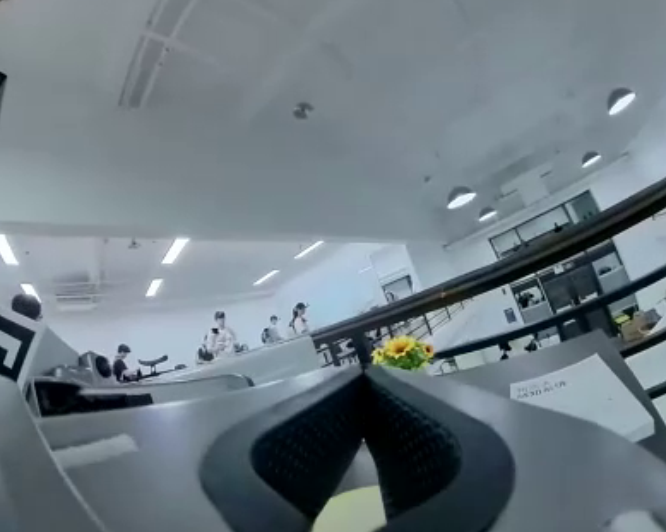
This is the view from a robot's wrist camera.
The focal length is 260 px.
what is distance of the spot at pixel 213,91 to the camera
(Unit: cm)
About 235.2 cm from the camera.

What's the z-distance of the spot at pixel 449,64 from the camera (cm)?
Roughly 257.7 cm from the viewpoint.

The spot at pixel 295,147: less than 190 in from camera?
yes

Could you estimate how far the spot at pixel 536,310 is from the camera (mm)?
Close to 5574 mm.

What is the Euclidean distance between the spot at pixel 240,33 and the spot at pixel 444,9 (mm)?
~2125 mm

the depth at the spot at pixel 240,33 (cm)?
Approximately 182.6 cm.

